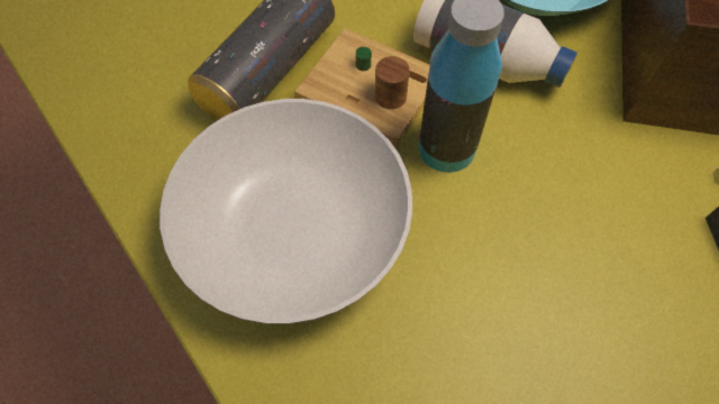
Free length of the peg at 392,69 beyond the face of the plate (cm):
3.3 cm
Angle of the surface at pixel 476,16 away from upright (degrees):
90 degrees
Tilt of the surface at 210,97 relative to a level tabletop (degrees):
89 degrees
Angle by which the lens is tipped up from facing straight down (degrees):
27 degrees
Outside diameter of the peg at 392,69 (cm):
2.6 cm
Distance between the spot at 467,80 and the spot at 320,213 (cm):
14.6 cm
